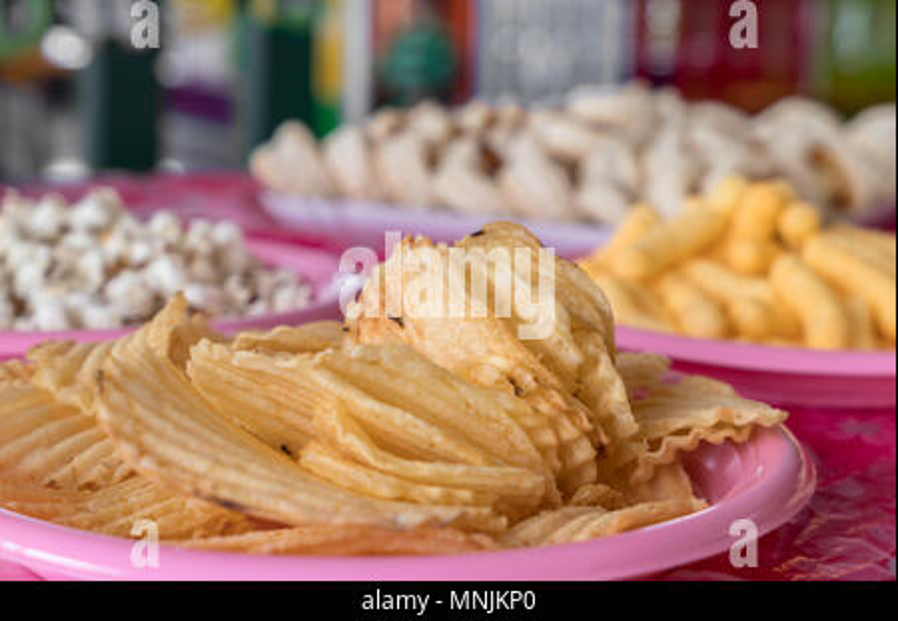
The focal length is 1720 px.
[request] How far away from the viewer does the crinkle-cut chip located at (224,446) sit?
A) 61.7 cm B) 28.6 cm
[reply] B
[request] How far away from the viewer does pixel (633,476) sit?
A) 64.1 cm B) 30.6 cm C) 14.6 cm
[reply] B
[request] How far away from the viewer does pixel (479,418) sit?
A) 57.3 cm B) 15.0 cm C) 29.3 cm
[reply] C
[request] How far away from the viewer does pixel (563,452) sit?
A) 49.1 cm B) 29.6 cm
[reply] B
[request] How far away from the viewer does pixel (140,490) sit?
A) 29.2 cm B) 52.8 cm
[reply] A
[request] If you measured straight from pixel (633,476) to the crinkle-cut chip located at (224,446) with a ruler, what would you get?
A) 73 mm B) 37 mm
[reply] A
